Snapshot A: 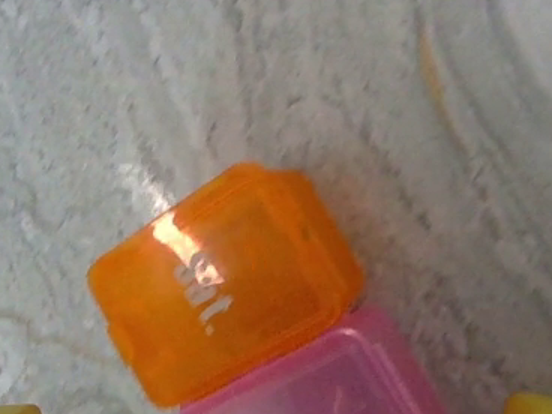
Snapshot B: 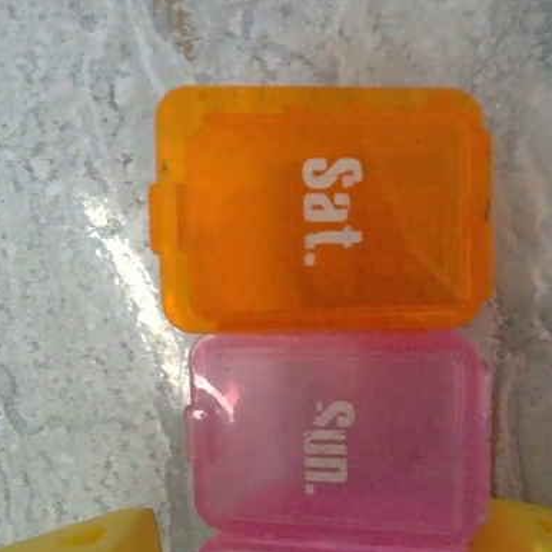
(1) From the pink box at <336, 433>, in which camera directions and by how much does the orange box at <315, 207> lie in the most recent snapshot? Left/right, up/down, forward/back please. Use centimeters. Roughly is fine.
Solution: 0 centimeters left, 3 centimeters up, 0 centimeters back
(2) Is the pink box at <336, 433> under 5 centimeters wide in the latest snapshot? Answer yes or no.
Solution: Yes
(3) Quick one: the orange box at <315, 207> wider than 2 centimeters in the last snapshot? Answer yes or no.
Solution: Yes
